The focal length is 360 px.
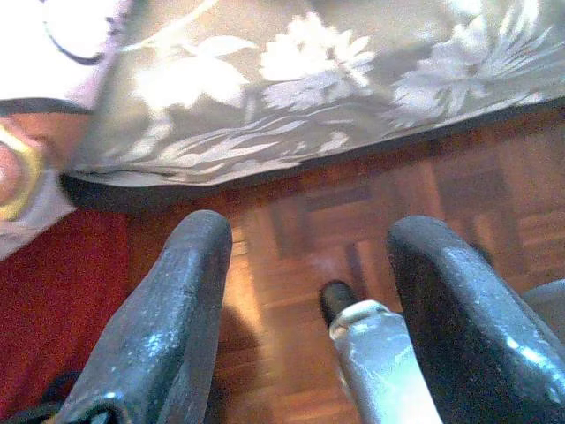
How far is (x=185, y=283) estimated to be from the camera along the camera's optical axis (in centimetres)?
6.5

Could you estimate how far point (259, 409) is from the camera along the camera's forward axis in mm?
652

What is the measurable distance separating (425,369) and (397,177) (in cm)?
62.3

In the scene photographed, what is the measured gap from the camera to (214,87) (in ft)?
0.936

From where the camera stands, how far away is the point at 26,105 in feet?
0.770

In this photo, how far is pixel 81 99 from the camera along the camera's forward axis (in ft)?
0.828

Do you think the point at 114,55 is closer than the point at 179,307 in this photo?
No

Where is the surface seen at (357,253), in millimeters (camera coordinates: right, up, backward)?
(141, -80, -661)

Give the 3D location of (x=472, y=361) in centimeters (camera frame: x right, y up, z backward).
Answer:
(3.3, -2.7, -6.1)

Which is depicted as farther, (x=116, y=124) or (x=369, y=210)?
(x=369, y=210)

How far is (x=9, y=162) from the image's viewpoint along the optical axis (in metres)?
0.240

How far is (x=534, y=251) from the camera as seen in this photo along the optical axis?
647mm

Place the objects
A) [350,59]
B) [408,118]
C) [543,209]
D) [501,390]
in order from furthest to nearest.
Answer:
[543,209] → [408,118] → [350,59] → [501,390]

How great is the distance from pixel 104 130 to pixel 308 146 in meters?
0.222

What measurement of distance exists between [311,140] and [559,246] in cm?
55.6

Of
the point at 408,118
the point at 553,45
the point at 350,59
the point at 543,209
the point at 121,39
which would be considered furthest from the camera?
the point at 543,209

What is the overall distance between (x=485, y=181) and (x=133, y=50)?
63.7cm

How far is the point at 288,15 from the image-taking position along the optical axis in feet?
0.857

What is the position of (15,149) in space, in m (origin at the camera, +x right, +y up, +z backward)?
(-0.182, 0.041, -0.239)

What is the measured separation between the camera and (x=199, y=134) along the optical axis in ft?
1.081

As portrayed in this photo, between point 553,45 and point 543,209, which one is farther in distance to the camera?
point 543,209

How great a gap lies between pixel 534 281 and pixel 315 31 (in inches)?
25.09

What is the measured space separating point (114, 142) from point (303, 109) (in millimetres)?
173
